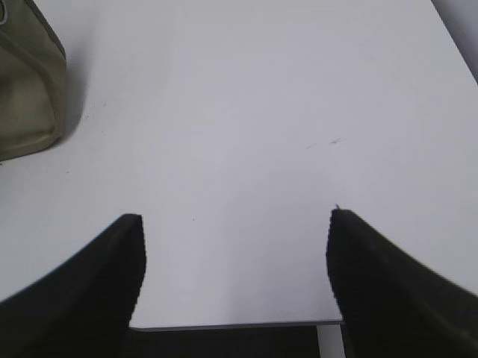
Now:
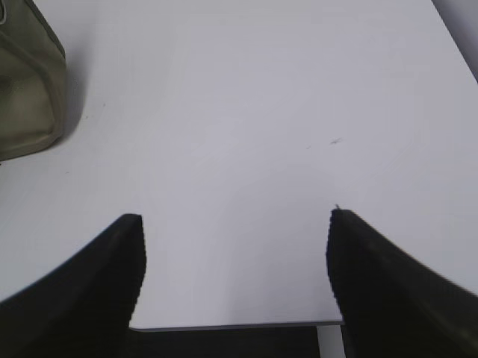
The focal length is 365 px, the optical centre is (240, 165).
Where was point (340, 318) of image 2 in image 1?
[340, 318]
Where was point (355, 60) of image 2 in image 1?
[355, 60]
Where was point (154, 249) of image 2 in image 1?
[155, 249]
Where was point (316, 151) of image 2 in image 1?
[316, 151]
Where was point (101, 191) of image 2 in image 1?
[102, 191]
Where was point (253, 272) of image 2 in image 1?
[253, 272]
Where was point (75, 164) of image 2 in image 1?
[76, 164]
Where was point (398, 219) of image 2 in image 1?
[397, 219]
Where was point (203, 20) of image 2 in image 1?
[203, 20]
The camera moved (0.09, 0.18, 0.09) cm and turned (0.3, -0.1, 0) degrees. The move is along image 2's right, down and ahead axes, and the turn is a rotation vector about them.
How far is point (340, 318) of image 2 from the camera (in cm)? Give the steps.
In image 1: (340, 318)
Lens distortion: small
With the camera's turn undone = (340, 318) rotated by (-0.3, 0.1, 0) degrees = (341, 320)
Parallax in y = 320 - 318 = 2 px, too small to triangulate
Depth by eye ≈ 29.0 cm
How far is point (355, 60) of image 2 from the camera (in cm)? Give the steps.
In image 1: (355, 60)
Lens distortion: small
With the camera's turn undone = (355, 60) rotated by (-0.3, 0.1, 0) degrees = (356, 62)
Parallax in y = 62 - 60 = 2 px, too small to triangulate
Depth by eye ≈ 44.1 cm
